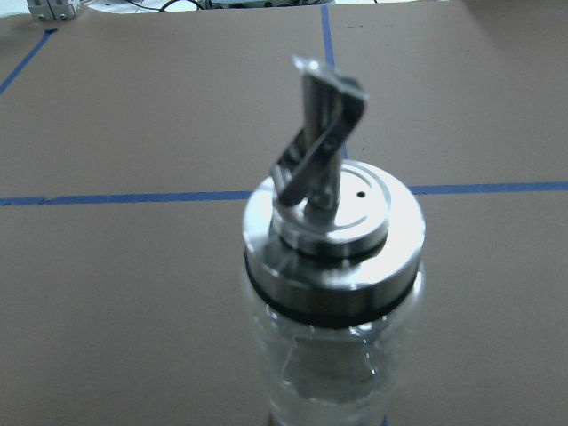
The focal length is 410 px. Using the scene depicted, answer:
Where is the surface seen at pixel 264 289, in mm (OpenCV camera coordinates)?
(-6, 22, 120)

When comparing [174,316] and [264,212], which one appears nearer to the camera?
[264,212]

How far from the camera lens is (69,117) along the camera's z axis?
0.447 m

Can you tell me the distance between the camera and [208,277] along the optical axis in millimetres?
300

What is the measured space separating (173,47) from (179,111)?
15.5cm

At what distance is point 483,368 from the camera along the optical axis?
248 mm

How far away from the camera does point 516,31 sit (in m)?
0.541

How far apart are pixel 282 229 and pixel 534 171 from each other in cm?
33.4

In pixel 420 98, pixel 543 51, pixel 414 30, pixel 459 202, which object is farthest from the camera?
pixel 414 30

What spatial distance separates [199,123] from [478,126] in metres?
0.283

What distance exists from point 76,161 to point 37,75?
202mm

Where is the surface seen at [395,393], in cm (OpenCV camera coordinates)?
(6.5, 10.6, 24.1)

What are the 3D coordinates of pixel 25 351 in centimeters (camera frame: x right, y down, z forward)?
(-16.8, 9.0, 26.7)

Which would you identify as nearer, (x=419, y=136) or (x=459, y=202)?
(x=459, y=202)

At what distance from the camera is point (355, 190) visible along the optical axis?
0.122 metres

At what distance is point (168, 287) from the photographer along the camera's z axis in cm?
29.6

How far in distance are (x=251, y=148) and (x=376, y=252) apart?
299mm

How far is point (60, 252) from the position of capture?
322 mm

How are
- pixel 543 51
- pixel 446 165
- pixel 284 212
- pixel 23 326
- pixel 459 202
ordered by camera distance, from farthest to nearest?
pixel 543 51 > pixel 446 165 > pixel 459 202 > pixel 23 326 > pixel 284 212

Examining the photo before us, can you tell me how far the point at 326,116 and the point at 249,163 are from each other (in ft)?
0.967

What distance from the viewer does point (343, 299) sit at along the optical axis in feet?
0.369

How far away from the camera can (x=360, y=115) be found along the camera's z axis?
94mm

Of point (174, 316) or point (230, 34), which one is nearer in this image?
point (174, 316)
